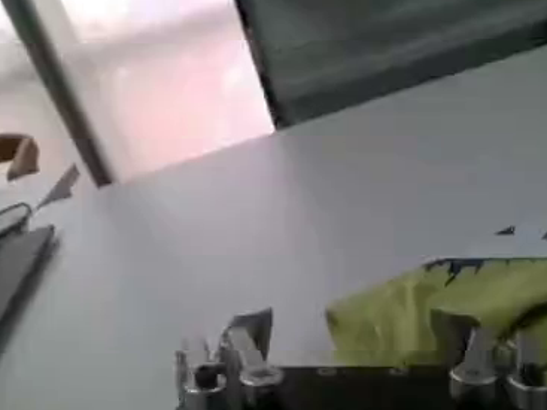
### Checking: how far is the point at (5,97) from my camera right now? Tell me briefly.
Roughly 179.1 cm.

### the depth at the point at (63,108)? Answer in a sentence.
I'd say 178.1 cm.

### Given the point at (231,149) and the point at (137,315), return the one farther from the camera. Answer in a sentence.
The point at (231,149) is more distant.

